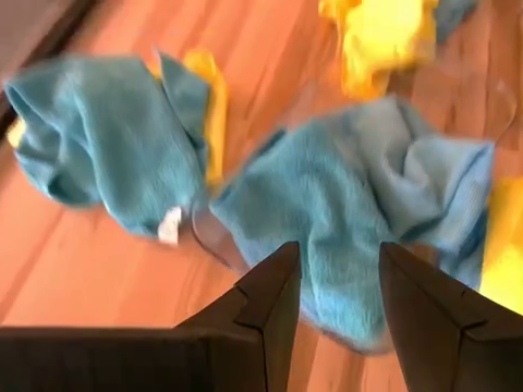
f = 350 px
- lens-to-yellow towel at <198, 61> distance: 0.38 m
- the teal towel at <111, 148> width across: 0.17 m
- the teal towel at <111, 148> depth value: 0.32 m
